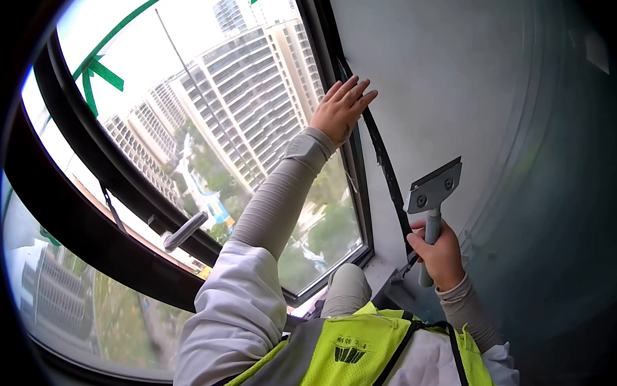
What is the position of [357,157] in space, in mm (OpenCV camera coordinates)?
(144, -109, 620)

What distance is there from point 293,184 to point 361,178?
41.9cm

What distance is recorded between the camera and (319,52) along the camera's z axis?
0.396 metres

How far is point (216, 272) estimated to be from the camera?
22.9cm

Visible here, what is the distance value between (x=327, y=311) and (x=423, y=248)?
0.421 m

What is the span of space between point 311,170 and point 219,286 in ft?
0.719

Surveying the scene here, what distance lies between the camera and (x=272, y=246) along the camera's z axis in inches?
11.72

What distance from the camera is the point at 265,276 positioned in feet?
0.826

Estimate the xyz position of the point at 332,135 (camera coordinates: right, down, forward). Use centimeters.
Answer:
(3.9, -9.7, 34.6)

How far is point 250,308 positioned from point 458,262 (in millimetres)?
282

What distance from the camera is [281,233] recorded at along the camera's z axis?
310 millimetres

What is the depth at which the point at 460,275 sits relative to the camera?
229 millimetres

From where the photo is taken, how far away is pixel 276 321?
0.735ft

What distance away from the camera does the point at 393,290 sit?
1134mm

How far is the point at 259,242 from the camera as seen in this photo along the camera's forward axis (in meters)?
0.282

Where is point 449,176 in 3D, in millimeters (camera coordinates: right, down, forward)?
(187, -25, 238)
